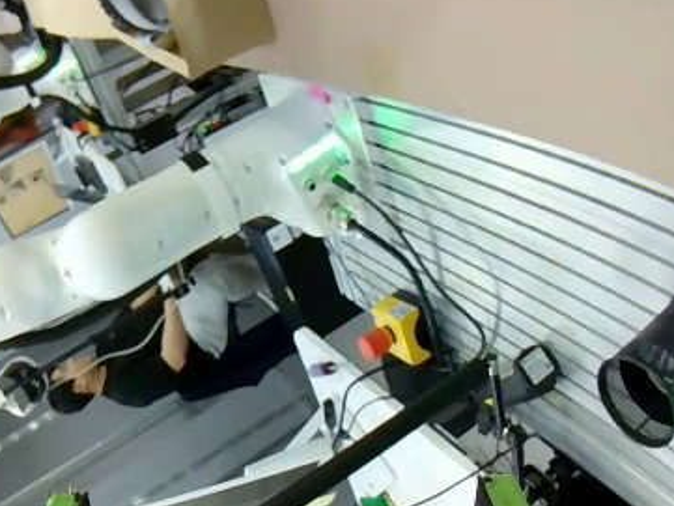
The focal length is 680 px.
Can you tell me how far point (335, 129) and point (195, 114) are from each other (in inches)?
75.12

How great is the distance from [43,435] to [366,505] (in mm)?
3661

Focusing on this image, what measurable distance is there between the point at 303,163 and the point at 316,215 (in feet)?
0.26

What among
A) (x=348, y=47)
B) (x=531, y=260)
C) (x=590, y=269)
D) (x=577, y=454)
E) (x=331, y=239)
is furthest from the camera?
(x=331, y=239)

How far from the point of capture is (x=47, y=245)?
752 mm

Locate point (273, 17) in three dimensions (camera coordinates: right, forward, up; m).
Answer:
(-0.050, 0.560, 0.203)

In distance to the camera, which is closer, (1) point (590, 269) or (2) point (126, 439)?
(1) point (590, 269)

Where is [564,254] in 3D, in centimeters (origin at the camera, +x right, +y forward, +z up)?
(21.9, 63.0, 0.2)

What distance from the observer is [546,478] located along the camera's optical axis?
2.591 feet

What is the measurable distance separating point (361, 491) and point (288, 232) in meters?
1.25

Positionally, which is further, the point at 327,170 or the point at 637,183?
the point at 327,170

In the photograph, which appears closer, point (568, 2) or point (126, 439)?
point (568, 2)

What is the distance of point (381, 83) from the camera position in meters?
0.48

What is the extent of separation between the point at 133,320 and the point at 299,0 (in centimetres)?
252.9

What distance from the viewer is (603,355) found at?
0.64 meters

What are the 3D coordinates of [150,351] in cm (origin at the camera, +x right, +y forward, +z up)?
(-80.7, 284.8, -42.5)

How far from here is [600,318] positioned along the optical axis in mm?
624

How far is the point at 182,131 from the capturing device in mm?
2625

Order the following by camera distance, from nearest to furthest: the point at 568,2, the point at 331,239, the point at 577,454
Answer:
the point at 568,2, the point at 577,454, the point at 331,239

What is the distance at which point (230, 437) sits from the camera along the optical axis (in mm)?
3981

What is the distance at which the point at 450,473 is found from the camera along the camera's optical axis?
89.0cm

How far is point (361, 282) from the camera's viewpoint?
1089 mm

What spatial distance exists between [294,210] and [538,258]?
1.119ft
